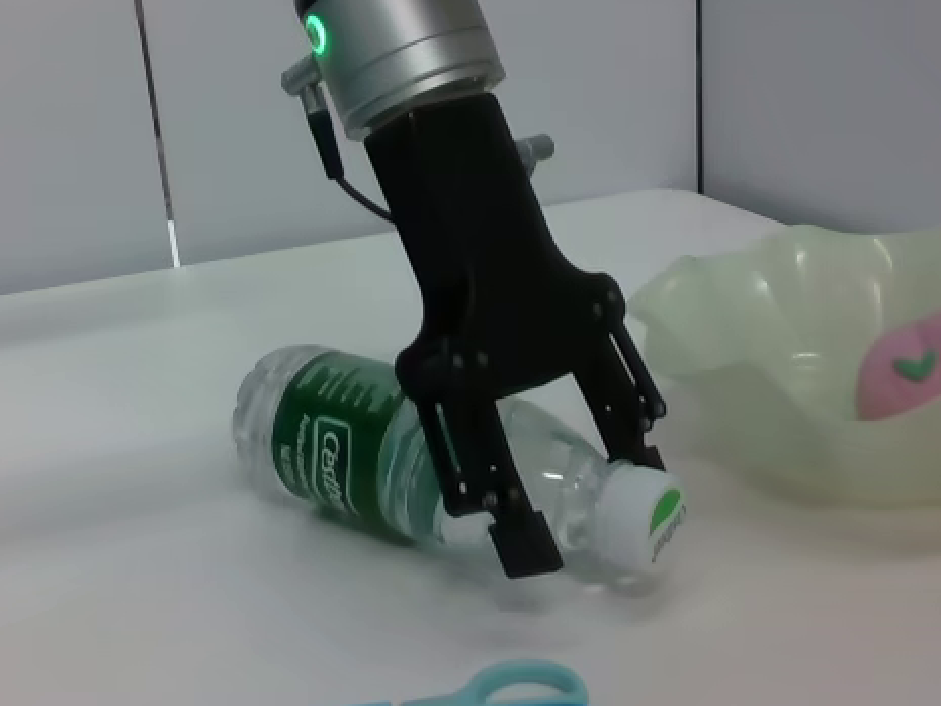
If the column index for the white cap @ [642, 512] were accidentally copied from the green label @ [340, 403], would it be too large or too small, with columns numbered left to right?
Too small.
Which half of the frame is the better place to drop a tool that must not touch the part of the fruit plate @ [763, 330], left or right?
Left.
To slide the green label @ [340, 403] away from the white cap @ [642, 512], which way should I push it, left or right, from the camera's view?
Left.
